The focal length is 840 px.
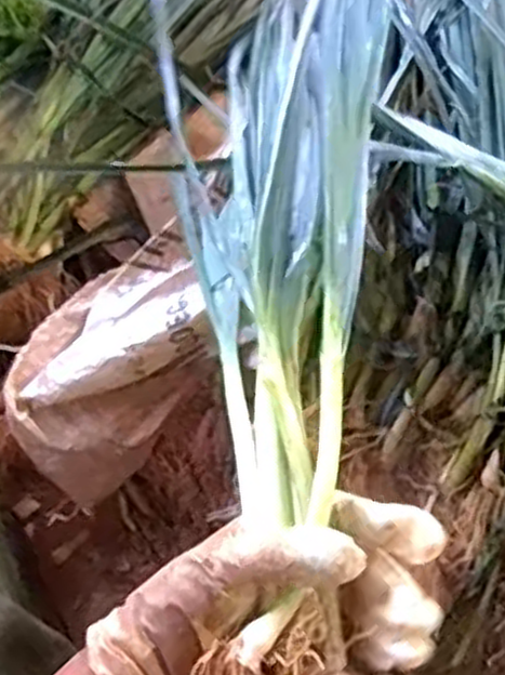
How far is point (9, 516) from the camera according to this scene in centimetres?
77.3

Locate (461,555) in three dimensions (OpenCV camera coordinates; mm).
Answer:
(132, 137, 537)

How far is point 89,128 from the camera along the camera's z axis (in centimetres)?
81.2

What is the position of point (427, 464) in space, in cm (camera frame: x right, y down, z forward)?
(12.1, 8.7, 58.6)

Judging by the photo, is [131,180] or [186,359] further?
[131,180]

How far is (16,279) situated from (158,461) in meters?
0.212

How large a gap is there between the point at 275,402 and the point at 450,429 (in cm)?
19.1

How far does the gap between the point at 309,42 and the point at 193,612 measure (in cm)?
54.5

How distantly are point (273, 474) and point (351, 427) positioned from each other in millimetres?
194

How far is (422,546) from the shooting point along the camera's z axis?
0.378 metres

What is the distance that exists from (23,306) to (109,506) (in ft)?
0.663

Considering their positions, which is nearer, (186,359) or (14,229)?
(186,359)

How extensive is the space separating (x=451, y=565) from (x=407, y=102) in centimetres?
37.9

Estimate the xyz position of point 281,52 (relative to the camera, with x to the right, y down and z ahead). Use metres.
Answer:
(0.026, -0.259, 0.755)

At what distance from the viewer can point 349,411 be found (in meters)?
0.603

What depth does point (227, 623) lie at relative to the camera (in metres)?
0.380

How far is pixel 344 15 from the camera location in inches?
30.46

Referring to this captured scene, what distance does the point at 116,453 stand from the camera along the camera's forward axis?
26.20 inches

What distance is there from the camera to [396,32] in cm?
75.0

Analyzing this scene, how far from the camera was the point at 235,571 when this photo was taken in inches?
14.80
